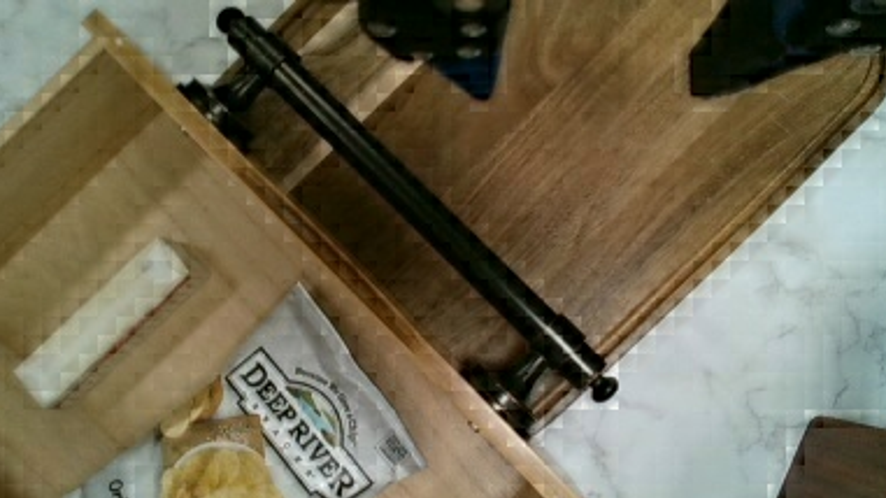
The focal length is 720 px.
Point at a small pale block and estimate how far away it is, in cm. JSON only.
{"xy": [98, 319], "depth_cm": 41.3}
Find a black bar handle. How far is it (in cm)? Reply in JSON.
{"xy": [415, 210], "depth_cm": 38.9}
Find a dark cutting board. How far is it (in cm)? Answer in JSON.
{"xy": [647, 198], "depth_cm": 45.1}
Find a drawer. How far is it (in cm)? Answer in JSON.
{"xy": [77, 219], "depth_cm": 45.5}
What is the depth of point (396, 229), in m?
0.460
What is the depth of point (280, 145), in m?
0.467
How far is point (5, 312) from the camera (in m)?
0.454
